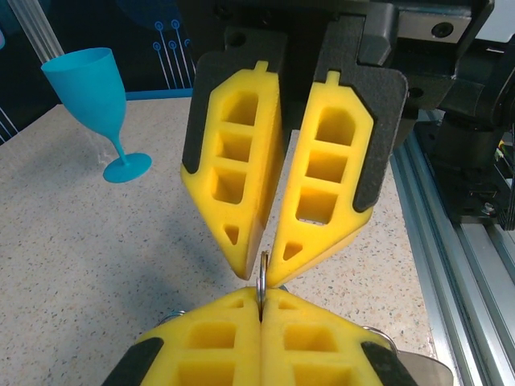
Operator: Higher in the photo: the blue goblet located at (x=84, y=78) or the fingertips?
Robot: the blue goblet located at (x=84, y=78)
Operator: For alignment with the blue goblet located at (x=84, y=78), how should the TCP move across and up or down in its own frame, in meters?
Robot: left 0.206 m; up 0.028 m
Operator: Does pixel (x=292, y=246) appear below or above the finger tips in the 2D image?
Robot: above
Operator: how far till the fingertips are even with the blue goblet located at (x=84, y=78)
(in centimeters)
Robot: 30.7 cm
